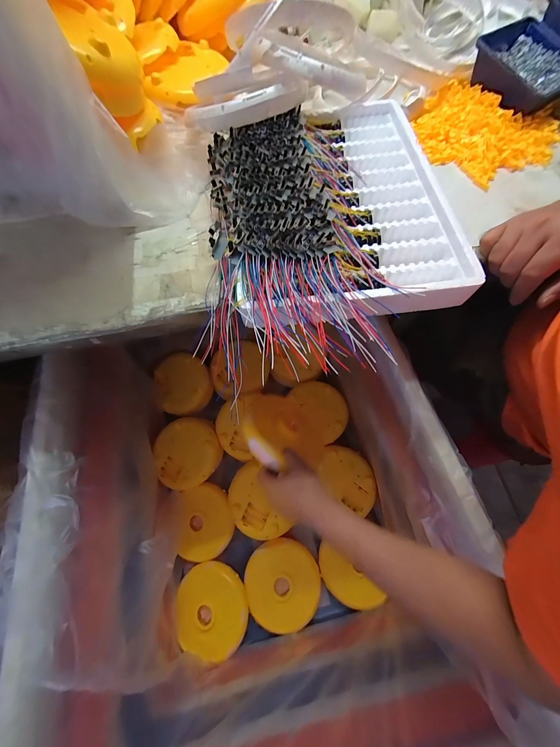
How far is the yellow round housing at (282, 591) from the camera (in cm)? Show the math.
Endpoints: (282, 537), (282, 634)
True span ≈ 23.8 cm
Span in the image = 634 - 537 = 97 px
Focal length ≈ 250 px
Depth = focal length · true span / span in the image = 250 · 23.8 / 97 = 61.3 cm
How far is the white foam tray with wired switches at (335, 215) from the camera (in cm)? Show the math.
Endpoints: (209, 247), (472, 249)
True span ≈ 30.3 cm
Span in the image = √((472 - 209)² + (249 - 247)²) = 263 px
Depth = focal length · true span / span in the image = 250 · 30.3 / 263 = 28.8 cm
